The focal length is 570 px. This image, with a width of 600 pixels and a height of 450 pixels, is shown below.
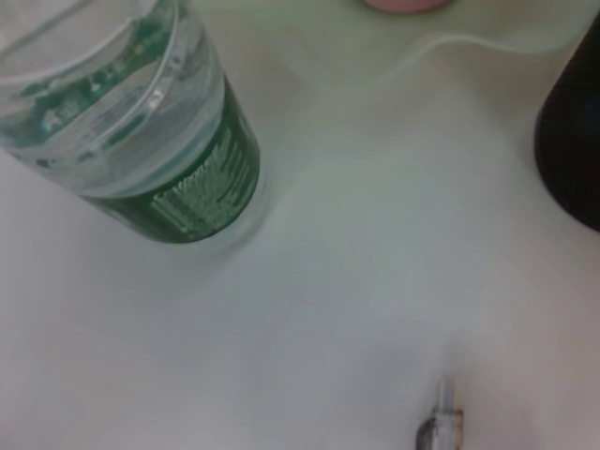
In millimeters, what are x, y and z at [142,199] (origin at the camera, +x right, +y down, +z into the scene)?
(-46, -8, 161)

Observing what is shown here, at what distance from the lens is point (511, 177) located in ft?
0.751

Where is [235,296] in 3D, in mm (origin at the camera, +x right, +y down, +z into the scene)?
(-28, 28, 228)

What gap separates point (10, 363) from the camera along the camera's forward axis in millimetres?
230

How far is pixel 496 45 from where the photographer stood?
9.67 inches

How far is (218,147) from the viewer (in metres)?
0.167

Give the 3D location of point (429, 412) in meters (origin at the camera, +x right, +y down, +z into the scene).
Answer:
(0.044, 0.067, 0.206)

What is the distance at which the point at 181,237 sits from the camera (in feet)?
0.647

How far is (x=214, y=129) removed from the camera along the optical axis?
0.159 metres

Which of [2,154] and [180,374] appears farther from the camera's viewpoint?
[2,154]

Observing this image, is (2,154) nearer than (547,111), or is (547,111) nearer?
(547,111)

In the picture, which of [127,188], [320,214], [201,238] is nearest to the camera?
[127,188]

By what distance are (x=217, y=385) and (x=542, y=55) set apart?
7.50 inches

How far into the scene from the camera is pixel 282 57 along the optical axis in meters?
0.255

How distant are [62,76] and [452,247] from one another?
0.511 feet

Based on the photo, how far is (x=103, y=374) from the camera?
225 mm

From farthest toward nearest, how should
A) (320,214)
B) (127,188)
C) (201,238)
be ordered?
(320,214)
(201,238)
(127,188)

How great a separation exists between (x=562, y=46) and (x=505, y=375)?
14.0 cm

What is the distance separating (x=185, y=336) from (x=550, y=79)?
0.183m

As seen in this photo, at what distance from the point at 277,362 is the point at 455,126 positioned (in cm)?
12.1

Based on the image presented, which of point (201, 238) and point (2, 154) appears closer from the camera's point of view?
point (201, 238)

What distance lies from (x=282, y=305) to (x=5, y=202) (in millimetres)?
131

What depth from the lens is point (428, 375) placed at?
0.693 feet
